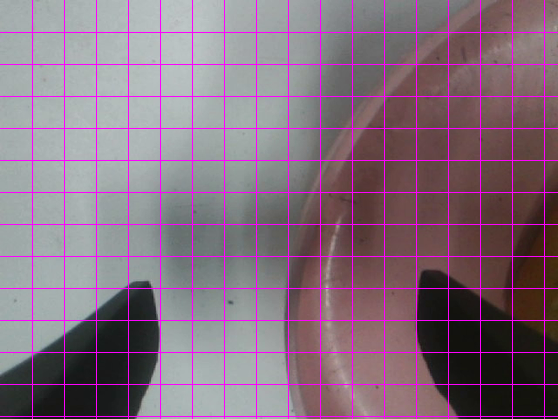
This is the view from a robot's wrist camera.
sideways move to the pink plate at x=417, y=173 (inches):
1.9 right
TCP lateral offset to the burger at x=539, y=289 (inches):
3.3 right
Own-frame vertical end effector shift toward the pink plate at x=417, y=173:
up
